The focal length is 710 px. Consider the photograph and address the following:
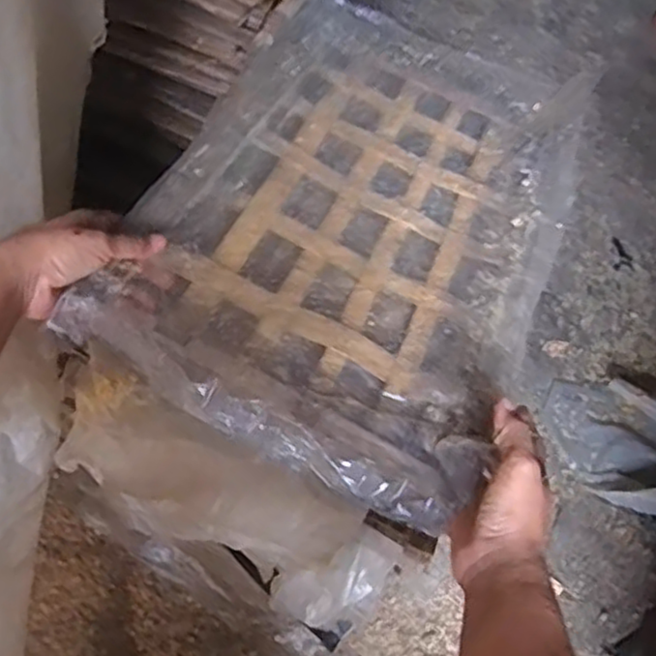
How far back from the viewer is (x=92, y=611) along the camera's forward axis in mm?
865

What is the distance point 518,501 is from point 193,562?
1.981 feet

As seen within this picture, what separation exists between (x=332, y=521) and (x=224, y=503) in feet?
0.280

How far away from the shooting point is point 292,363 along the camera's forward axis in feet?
1.773

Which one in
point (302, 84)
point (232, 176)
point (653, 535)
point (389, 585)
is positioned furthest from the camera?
point (653, 535)

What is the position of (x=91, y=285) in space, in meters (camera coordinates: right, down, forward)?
(-0.175, -0.031, 0.517)

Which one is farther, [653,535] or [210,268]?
[653,535]

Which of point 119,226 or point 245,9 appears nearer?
point 119,226

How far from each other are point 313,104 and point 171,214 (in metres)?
0.251

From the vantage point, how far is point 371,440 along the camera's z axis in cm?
52.1

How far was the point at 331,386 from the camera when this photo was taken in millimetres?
539

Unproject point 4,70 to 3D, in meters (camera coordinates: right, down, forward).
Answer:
(-0.189, -0.151, 0.407)

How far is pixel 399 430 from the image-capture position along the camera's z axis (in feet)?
1.759

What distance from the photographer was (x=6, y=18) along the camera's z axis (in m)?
0.393

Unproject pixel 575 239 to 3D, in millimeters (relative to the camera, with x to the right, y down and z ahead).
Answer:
(558, -200, 1634)

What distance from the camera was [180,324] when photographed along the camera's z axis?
527 millimetres

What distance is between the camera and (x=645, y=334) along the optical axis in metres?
1.502

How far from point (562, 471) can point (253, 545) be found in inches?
28.37

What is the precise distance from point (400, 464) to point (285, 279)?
0.184 meters

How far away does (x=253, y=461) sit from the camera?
0.537m

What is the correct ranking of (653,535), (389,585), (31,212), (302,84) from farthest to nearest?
(653,535), (389,585), (302,84), (31,212)

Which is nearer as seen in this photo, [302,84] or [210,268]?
[210,268]

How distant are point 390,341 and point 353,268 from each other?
0.269 feet
